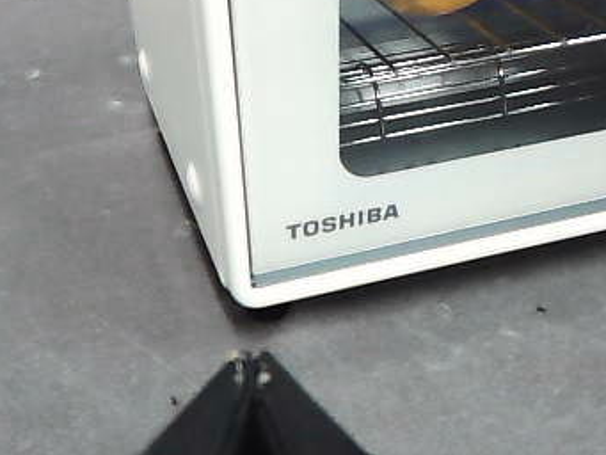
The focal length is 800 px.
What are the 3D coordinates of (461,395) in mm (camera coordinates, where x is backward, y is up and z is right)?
(-284, -58, 54)

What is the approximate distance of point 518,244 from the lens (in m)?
0.307

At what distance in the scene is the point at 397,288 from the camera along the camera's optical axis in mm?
332

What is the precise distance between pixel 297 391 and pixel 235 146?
0.479 ft

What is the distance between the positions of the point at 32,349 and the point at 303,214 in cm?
12.2

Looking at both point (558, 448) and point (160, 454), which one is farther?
point (558, 448)

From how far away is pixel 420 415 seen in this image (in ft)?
0.908

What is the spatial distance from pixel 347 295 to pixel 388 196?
66mm

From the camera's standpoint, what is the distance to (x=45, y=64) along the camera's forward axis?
539 mm

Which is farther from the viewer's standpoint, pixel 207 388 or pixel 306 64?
pixel 306 64

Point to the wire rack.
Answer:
(525, 54)

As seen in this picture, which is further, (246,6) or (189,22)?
(189,22)

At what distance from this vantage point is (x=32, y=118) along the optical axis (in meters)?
0.473

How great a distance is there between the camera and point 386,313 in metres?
0.320

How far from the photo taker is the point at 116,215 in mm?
383

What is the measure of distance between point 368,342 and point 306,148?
88 millimetres

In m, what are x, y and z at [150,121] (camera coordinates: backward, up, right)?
(-0.463, 0.062, -0.089)

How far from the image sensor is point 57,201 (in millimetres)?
394
